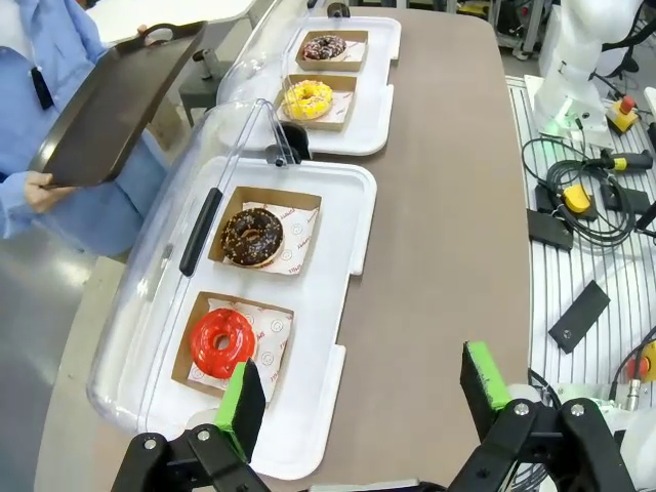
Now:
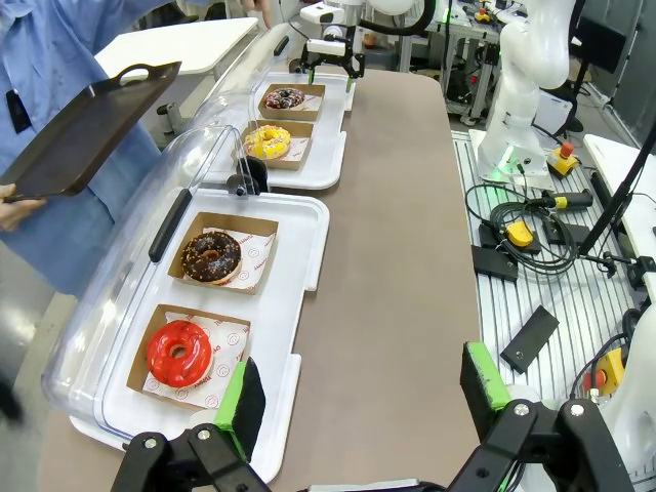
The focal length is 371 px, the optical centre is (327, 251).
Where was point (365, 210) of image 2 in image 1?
[415, 178]
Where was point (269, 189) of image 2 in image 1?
[310, 155]
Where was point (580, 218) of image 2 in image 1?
[639, 182]
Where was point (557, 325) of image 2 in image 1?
[607, 303]
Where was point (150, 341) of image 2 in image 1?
[193, 331]
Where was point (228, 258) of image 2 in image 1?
[269, 240]
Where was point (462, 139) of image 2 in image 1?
[517, 86]
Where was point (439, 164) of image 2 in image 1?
[494, 122]
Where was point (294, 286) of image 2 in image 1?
[339, 267]
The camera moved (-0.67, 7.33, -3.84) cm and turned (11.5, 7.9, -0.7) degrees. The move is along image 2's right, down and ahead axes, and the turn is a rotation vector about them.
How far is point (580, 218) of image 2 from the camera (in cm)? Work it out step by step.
Same point in image 1: (639, 182)
Lens distortion: too large to triangulate
Estimated depth ≈ 83.4 cm
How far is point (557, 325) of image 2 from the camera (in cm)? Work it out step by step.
Same point in image 1: (607, 303)
Lens distortion: too large to triangulate
Estimated depth ≈ 63.8 cm
